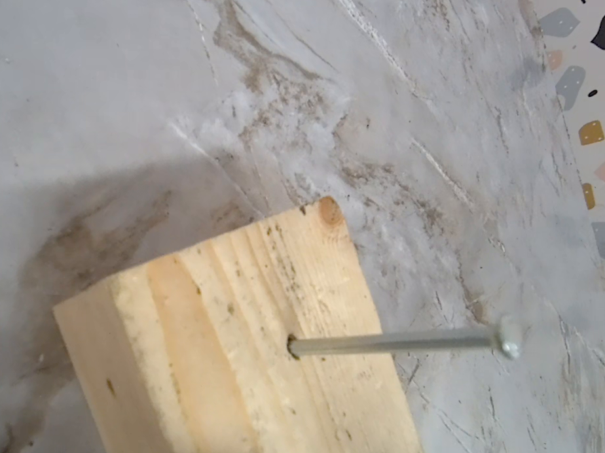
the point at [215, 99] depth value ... 16 cm.
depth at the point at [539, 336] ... 33 cm.
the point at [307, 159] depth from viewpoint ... 19 cm.
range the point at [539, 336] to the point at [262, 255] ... 28 cm.
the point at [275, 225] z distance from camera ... 11 cm.
